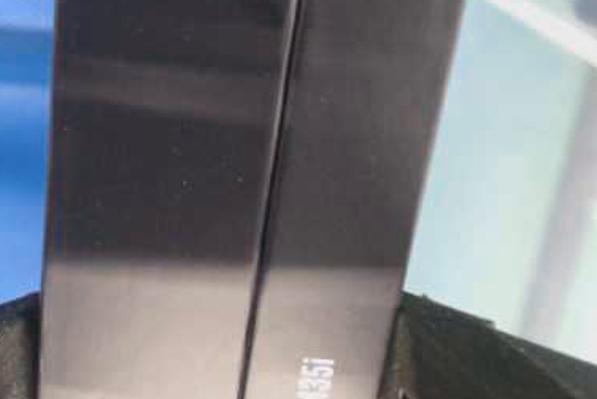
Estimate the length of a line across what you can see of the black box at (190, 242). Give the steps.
True size ≈ 4.7 cm
Edge pixels: (46, 235), (409, 253)
Size in pixels = √((409 - 46)² + (253 - 235)²) = 363 px
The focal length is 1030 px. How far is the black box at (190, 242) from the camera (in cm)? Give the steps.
Depth = focal length × true size / size in pixels = 1030 × 4.7 / 363 = 13.3 cm
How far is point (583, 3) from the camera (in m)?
0.29
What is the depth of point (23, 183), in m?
0.28
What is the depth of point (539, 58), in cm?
29.6
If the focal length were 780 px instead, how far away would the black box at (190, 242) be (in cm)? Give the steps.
Depth = focal length × true size / size in pixels = 780 × 4.7 / 363 = 10.1 cm
